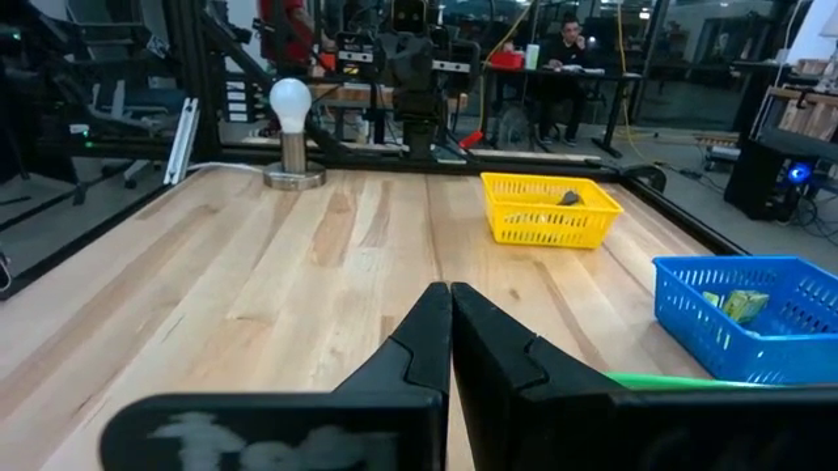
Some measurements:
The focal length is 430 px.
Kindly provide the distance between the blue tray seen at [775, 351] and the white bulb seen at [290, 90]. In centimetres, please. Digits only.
60.1

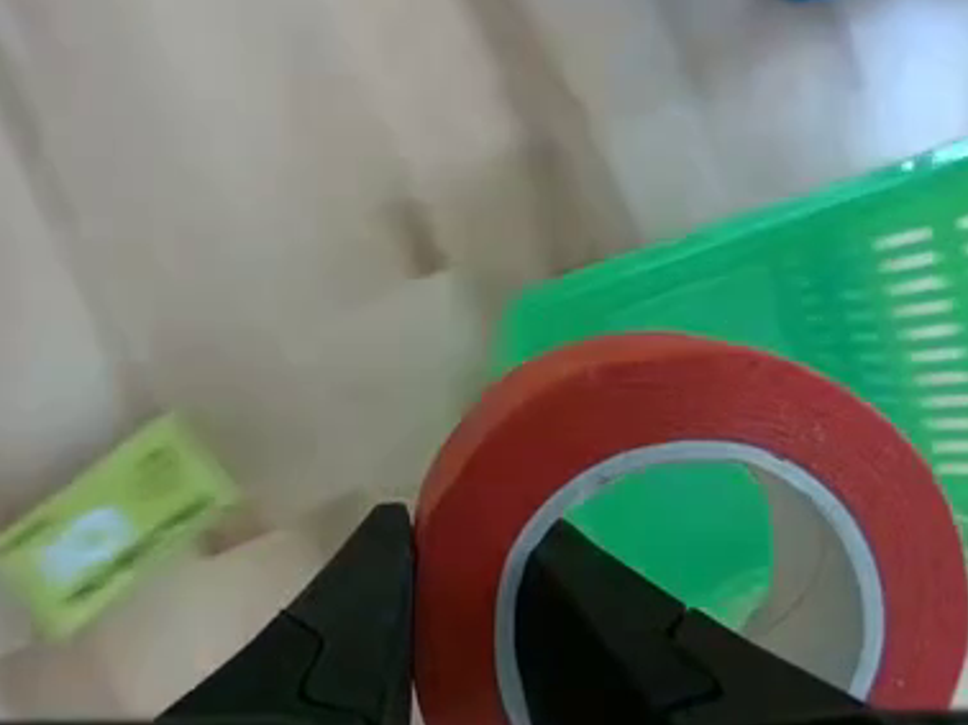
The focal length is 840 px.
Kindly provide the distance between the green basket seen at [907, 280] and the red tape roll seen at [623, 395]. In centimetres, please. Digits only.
18.9

